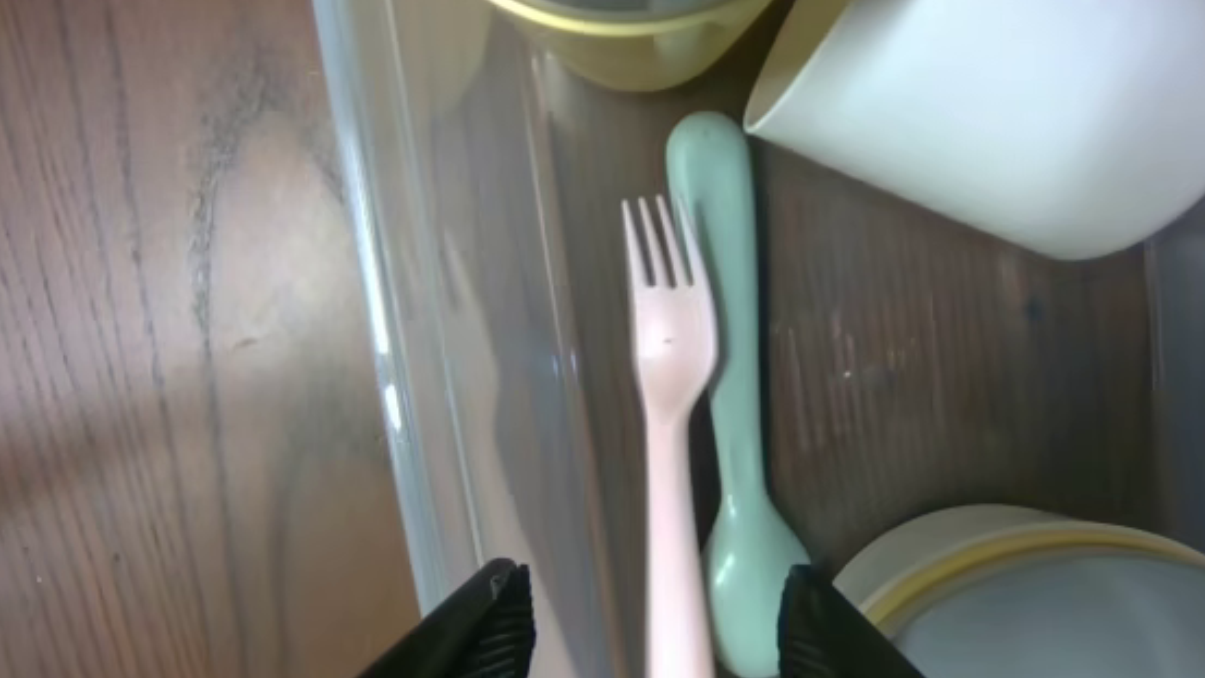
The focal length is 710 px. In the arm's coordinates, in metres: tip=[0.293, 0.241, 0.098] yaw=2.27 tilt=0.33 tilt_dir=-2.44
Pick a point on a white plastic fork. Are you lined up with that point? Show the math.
White plastic fork: pixel (670, 288)
Where the gripper would land: (648, 450)
Offset right in the picture ≈ 0.005 m
Offset up in the picture ≈ 0.044 m
Picture right, in the arm's axes = (cos(yaw), sin(yaw)) = (cos(2.27), sin(2.27)) = (-0.644, 0.765)
Picture up, in the arm's axes = (-sin(yaw), cos(yaw)) = (-0.765, -0.644)
Move = offset right · picture right + offset up · picture up = 0.005 · (-0.644, 0.765) + 0.044 · (-0.765, -0.644) = (-0.037, -0.025) m
New position = tip + move = (0.293, 0.241) + (-0.037, -0.025) = (0.256, 0.216) m
Length of the move = √((-0.037)² + (-0.025)²) = 0.045 m
Lined up (within 0.02 m)? 0.045 ≥ 0.02, so no
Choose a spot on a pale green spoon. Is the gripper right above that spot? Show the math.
Pale green spoon: pixel (752, 552)
Where the gripper would land: (648, 450)
Offset right in the picture ≈ 0.030 m
Offset up in the picture ≈ -0.029 m
Picture right, in the arm's axes = (cos(yaw), sin(yaw)) = (cos(2.27), sin(2.27)) = (-0.644, 0.765)
Picture up, in the arm's axes = (-sin(yaw), cos(yaw)) = (-0.765, -0.644)
Move = offset right · picture right + offset up · picture up = 0.030 · (-0.644, 0.765) + (-0.029) · (-0.765, -0.644) = (0.003, 0.042) m
New position = tip + move = (0.293, 0.241) + (0.003, 0.042) = (0.296, 0.283) m
Length of the move = √(0.003² + 0.042²) = 0.042 m
Lined up (within 0.02 m)? 0.042 ≥ 0.02, so no
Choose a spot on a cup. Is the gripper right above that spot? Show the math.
Cup: pixel (1038, 99)
Where the gripper would land: (648, 450)
Offset right in the picture ≈ 0.071 m
Offset up in the picture ≈ 0.079 m
Picture right, in the arm's axes = (cos(yaw), sin(yaw)) = (cos(2.27), sin(2.27)) = (-0.644, 0.765)
Picture up, in the arm's axes = (-sin(yaw), cos(yaw)) = (-0.765, -0.644)
Move = offset right · picture right + offset up · picture up = 0.071 · (-0.644, 0.765) + 0.079 · (-0.765, -0.644) = (-0.106, 0.003) m
New position = tip + move = (0.293, 0.241) + (-0.106, 0.003) = (0.187, 0.244) m
Length of the move = √((-0.106)² + 0.003²) = 0.106 m
Lined up (within 0.02 m)? 0.106 ≥ 0.02, so no
